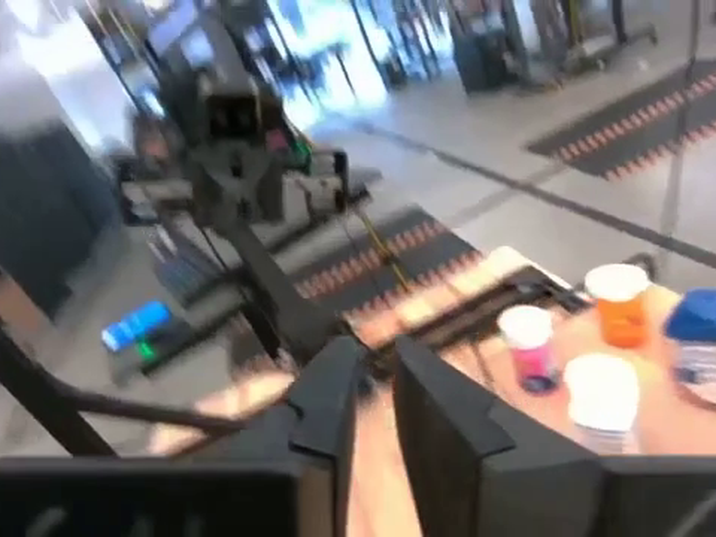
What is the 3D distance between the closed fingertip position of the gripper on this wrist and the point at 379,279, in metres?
2.647

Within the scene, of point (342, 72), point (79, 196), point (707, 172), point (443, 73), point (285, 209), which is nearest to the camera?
point (285, 209)

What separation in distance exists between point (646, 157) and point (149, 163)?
2.944m

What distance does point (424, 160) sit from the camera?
13.293ft

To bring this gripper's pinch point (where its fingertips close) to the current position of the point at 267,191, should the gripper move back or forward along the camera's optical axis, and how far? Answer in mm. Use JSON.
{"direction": "forward", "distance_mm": 253}

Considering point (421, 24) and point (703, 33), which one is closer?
point (703, 33)

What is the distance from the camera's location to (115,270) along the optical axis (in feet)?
15.809

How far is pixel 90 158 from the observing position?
454.7 centimetres

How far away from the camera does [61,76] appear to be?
13.960 feet

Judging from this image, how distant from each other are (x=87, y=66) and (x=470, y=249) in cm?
396.0

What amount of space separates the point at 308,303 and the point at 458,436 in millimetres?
654

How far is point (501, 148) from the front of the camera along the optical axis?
3609mm

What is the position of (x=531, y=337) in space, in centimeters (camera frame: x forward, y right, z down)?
(42.0, 14.7, 5.9)

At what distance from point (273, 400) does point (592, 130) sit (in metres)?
3.154

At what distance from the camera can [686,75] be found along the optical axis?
10.776 feet

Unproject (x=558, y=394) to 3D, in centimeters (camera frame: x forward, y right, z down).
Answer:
(44.4, 18.0, 11.4)

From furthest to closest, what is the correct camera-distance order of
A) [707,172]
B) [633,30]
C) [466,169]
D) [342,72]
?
1. [342,72]
2. [633,30]
3. [466,169]
4. [707,172]

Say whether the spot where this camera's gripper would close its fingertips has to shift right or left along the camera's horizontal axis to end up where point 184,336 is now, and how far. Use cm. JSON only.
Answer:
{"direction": "left", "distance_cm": 38.7}

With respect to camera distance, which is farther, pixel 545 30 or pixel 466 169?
pixel 545 30

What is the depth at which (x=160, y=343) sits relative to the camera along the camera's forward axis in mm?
1039

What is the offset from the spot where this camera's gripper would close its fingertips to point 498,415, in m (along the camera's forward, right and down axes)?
(-0.040, 0.015, 0.002)

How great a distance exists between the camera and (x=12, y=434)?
2.810 metres

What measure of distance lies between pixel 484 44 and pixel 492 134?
1.314 metres

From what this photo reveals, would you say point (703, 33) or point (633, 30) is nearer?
point (703, 33)

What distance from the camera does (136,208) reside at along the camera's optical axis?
36.7 centimetres

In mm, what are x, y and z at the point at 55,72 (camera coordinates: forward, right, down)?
(4224, -2742, -1781)
